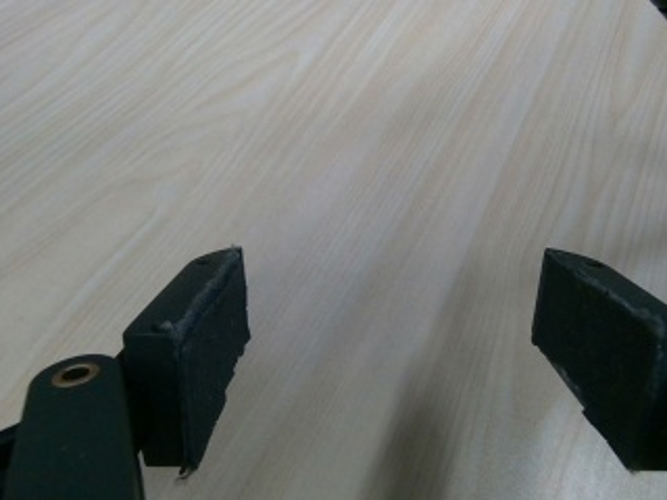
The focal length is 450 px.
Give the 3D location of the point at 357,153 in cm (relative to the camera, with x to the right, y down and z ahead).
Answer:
(1.1, -4.4, 20.5)

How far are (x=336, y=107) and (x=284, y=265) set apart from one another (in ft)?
0.313

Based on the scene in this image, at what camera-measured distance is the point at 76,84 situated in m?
0.246

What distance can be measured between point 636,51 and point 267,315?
9.74 inches

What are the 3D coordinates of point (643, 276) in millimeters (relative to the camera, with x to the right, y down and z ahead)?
(114, 10, 161)

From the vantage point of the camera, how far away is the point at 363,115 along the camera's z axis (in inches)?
8.68

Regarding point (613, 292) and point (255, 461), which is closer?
point (613, 292)

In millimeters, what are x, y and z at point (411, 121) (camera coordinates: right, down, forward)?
(38, -62, 216)

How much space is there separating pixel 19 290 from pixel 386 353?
0.137m

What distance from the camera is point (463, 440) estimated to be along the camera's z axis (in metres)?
0.132

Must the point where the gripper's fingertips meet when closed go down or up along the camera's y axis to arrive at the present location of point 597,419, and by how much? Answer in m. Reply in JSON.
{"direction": "down", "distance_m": 0.023}

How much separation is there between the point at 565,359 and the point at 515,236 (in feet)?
0.301

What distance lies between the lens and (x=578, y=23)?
10.27 inches

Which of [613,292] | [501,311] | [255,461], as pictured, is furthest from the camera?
[501,311]

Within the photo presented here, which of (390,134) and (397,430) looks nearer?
(397,430)

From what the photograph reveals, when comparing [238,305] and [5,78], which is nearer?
[238,305]

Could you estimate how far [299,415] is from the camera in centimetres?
13.9

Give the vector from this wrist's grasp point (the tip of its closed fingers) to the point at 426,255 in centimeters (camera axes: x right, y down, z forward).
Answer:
(2.1, -0.6, 5.8)

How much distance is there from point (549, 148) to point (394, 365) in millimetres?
127

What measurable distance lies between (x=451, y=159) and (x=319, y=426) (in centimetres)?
12.7

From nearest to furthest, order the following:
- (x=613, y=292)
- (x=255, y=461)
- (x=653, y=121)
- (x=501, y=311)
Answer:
(x=613, y=292)
(x=255, y=461)
(x=501, y=311)
(x=653, y=121)

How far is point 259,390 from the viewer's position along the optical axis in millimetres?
145

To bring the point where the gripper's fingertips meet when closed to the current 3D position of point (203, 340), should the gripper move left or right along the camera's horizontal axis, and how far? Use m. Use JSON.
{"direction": "left", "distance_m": 0.036}

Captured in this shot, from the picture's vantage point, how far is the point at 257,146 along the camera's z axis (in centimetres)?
21.1

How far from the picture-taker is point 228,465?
132mm

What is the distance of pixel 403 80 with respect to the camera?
0.772 feet

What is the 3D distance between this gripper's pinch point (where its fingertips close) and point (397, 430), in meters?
0.052
